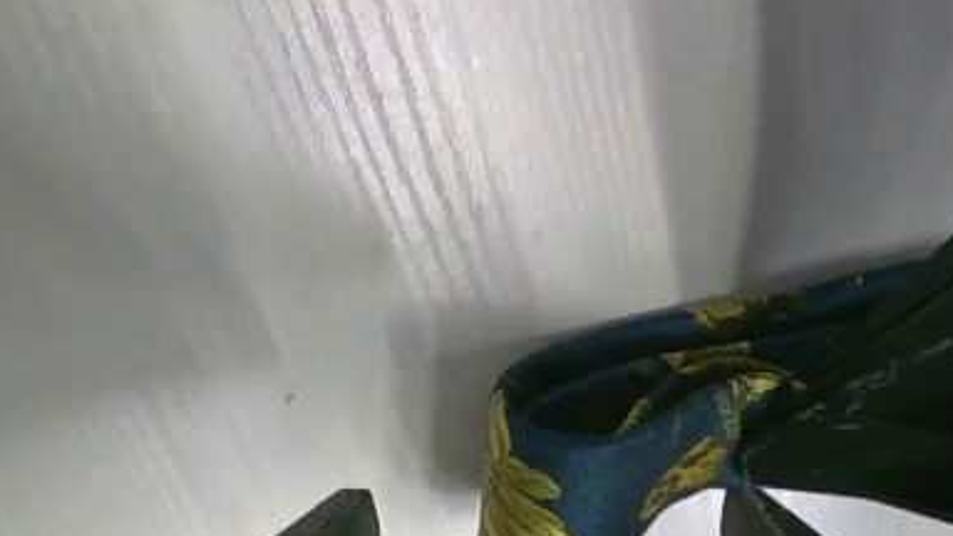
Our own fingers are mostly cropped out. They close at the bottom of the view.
Measured against the claw, the navy yellow-flowered fabric necktie at pixel x=629, y=415 lies right.
The forward offset of the navy yellow-flowered fabric necktie at pixel x=629, y=415 from the gripper's fingertips along the approach axis is 4.1 cm.
